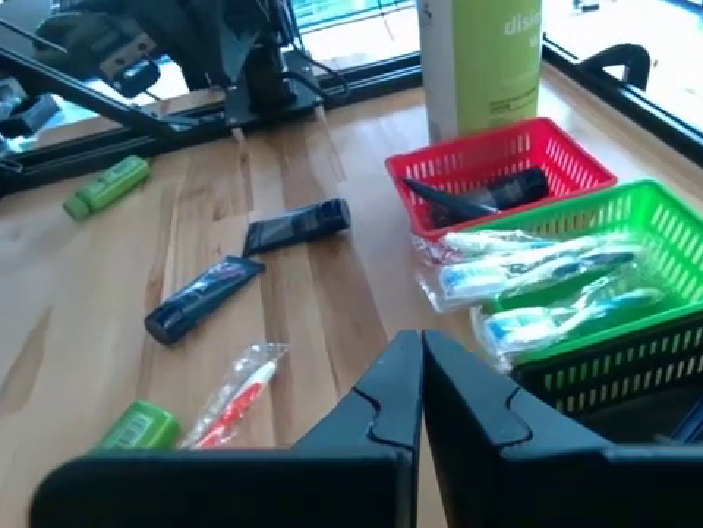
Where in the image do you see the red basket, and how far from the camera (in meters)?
[570,159], 0.379 meters

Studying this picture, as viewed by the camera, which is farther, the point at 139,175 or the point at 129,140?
the point at 129,140

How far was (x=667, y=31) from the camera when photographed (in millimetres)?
2419

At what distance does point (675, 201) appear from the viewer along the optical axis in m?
0.302

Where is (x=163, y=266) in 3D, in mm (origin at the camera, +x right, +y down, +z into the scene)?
(-174, 2, 454)

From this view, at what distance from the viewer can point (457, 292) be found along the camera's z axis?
0.849 feet

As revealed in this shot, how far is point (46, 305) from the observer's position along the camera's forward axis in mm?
444

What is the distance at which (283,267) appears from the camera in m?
0.419

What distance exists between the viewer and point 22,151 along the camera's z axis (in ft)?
2.118

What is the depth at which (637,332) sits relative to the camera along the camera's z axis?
9.56 inches

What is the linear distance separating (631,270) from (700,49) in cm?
268.0

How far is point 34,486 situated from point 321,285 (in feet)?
0.759

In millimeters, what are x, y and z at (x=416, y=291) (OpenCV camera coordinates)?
(51, 21, 369)

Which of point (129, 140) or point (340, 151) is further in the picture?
point (129, 140)

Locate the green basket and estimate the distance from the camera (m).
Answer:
[696,251], 0.290 m

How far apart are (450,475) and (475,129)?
1.258 feet

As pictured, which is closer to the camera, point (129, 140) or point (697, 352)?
point (697, 352)

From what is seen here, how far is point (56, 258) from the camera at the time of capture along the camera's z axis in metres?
0.494

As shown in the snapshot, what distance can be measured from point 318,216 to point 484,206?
0.475 feet
